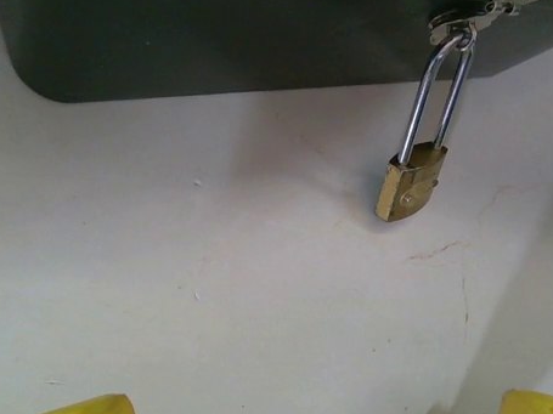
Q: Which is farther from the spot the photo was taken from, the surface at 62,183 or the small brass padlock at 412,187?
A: small brass padlock at 412,187
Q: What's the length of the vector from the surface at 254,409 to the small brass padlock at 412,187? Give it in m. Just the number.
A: 0.099
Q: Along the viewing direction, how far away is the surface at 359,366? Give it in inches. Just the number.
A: 7.0
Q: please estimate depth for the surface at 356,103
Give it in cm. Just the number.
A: 20.2
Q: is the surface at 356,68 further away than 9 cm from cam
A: Yep
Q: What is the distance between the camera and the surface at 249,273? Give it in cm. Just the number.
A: 16.1
